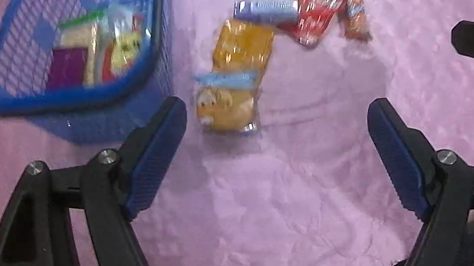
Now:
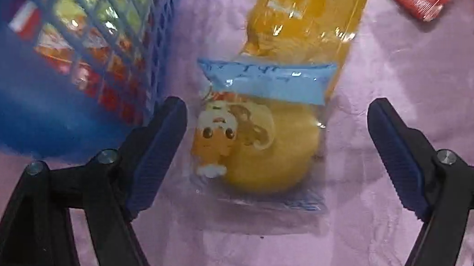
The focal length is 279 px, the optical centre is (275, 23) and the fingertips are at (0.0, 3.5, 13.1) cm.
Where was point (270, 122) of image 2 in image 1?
[230, 98]
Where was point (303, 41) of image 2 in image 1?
[241, 62]
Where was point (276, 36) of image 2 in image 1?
[228, 61]
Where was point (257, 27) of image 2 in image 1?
[217, 58]
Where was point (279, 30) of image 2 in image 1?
[229, 58]
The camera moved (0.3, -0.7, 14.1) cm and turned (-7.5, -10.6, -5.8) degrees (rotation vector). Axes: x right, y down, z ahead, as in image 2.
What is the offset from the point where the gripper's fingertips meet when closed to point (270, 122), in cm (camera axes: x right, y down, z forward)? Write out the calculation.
Match in image 1: (230, 98)
Lens distortion: small
Corrected for the turn = (230, 98) rotated by (7.5, 10.6, 5.8) degrees = (277, 57)
Disparity in y = 57 − 122 = -65 px
Pixels from centre = 57 − 23 = 34 px
Depth = (focal length × move down − pixels from centre × move ahead) ÷ disparity = (279 × (-0.7) − 34 × 14.1) ÷ (-65) = (-195.3 − 479.4) ÷ (-65) = -674.7 ÷ (-65) = 10.4 cm
Right of the camera ≈ -0.2 cm
Down from the camera ≈ 3.9 cm
From the fingertips = (right, down, depth) − fingertips = (-0.2, 3.9, 10.4) − (0.0, 3.5, 13.1) = (-0.2, 0.4, -2.7) cm
Between the fingers? maybe
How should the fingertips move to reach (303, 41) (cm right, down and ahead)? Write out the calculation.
Match in image 1: (241, 62)
Lens distortion: too large to triangulate
Depth by eye ≈ 13.9 cm
Right of the camera = (x − centre x) × depth ÷ focal length = (303 − 275) × 13.9 ÷ 279 = 1.4 cm
Down from the camera = (y − centre y) × depth ÷ focal length = (41 − 23) × 13.9 ÷ 279 = 0.9 cm
From the fingertips = (right, down, depth) − fingertips = (1.4, 0.9, 13.9) − (0.0, 3.5, 13.1) = (1.4, -2.6, 0.8) cm
Between the fingers? no
